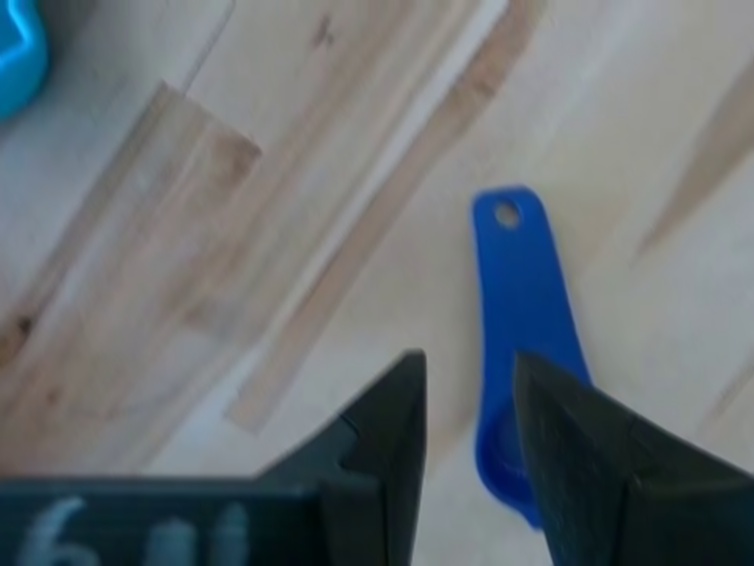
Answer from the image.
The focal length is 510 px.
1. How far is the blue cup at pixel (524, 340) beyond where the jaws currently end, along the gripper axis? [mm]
81 millimetres
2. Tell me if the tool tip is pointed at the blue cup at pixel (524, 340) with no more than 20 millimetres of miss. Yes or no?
no
